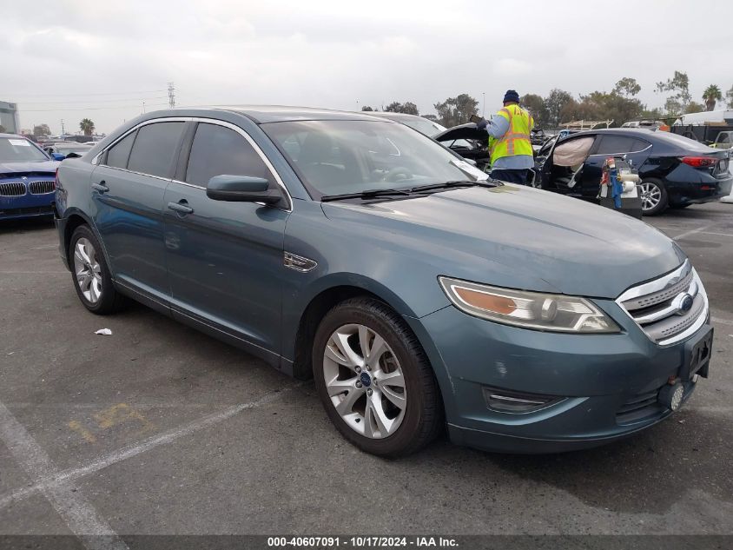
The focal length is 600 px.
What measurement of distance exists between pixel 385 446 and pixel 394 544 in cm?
52

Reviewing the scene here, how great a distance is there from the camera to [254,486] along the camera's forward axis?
258cm

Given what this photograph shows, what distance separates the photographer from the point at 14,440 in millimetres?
2974

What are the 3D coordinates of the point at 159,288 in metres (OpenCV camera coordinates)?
(-1.36, 0.09, 3.92)

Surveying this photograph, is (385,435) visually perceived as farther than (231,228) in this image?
No

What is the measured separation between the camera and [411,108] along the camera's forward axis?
39216 millimetres

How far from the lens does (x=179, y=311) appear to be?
12.4 ft

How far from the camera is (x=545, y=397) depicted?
227 centimetres

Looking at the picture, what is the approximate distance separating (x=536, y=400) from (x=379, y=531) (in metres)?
0.79

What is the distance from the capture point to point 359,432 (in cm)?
281

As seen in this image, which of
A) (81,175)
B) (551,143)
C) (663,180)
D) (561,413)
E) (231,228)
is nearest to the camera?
(561,413)

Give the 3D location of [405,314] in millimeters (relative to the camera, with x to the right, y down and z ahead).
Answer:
(160, 165, 2463)

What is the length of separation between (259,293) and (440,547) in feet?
5.11

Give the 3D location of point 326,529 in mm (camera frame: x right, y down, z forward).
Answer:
(-157, 988, 2311)

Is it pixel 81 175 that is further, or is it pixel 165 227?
pixel 81 175

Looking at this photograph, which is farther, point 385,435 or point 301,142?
point 301,142

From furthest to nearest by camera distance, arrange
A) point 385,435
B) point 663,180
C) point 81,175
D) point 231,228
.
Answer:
point 663,180 → point 81,175 → point 231,228 → point 385,435

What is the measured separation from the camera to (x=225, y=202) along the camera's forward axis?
333cm

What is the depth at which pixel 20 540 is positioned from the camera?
2.25 meters

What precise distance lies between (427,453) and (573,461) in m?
0.67

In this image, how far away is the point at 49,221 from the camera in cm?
1018

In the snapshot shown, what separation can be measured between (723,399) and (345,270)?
7.51 ft

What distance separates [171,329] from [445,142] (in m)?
6.12
